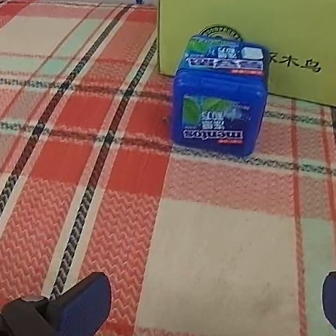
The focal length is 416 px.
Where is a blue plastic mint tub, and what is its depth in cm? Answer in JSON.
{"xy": [218, 94], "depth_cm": 22.9}
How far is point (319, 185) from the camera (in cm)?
25.4
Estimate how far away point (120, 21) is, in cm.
37.4
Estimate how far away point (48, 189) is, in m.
0.229
